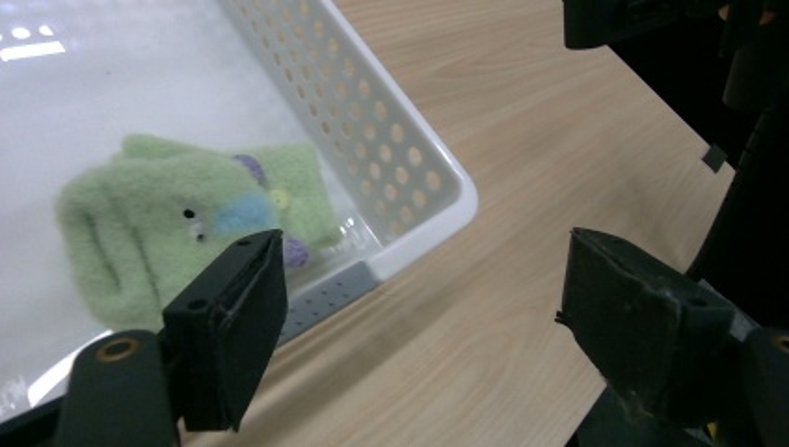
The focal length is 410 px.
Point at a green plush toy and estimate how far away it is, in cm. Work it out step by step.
Position in the image: (177, 224)
Edge pixels: (71, 265), (314, 154)
Apparent size = sqrt((314 - 71)**2 + (265 - 154)**2) = 267 px
Real size ~ 11.1 cm
Distance = focal length * real size / apparent size = 410 * 11.1 / 267 = 17.0 cm
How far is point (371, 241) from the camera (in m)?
0.24
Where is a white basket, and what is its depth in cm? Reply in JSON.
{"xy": [438, 176], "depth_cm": 18.7}
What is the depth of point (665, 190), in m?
0.38
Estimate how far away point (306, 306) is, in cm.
12.8
